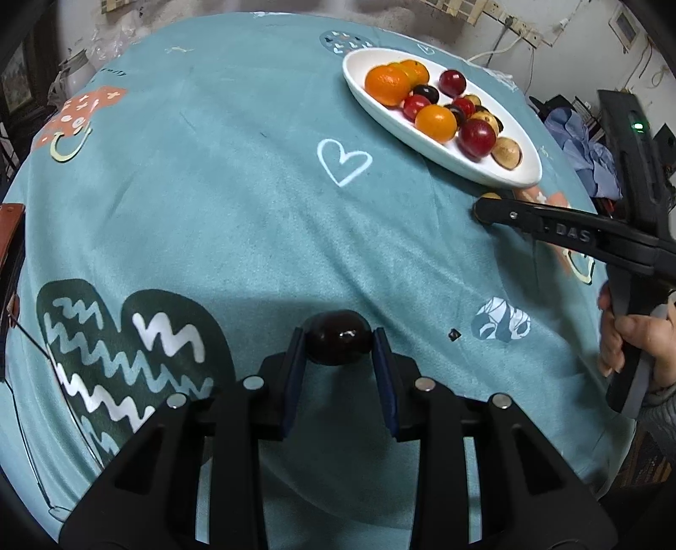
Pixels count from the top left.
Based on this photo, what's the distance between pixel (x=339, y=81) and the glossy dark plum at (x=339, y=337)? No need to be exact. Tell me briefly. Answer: Roughly 269 millimetres.
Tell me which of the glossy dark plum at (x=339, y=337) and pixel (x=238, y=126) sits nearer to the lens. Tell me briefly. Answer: Pretty sure it's the glossy dark plum at (x=339, y=337).
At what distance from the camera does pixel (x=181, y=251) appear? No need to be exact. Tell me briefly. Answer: It's roughly 129 millimetres from the lens.
